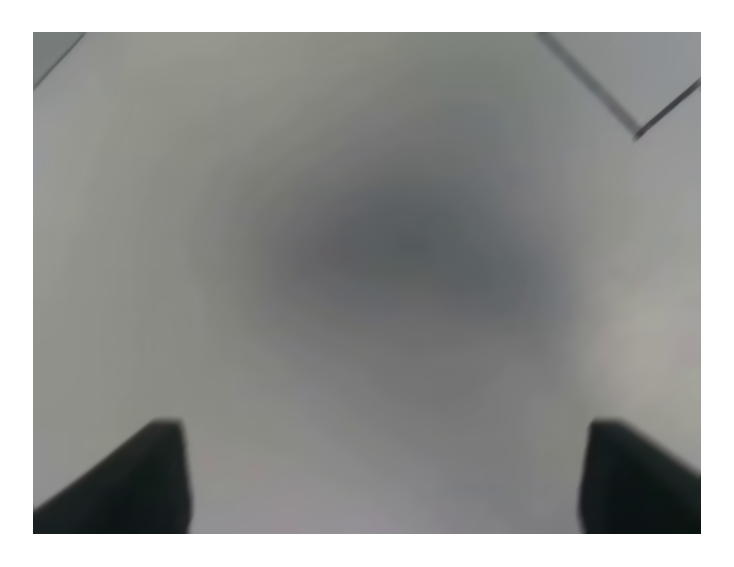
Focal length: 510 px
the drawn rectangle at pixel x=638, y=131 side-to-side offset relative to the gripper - right by 15 cm
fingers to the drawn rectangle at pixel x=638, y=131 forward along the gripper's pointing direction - 21 cm
